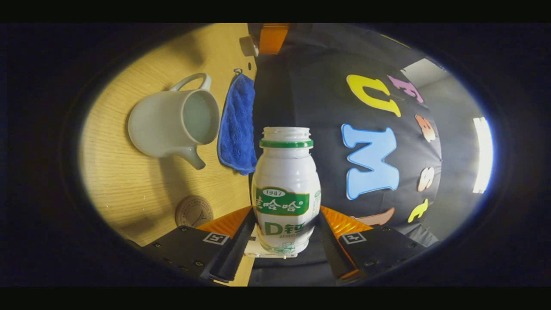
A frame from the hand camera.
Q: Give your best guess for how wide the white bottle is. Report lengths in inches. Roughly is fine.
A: 2 in
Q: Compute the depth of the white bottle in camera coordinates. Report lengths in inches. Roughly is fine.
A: 4 in
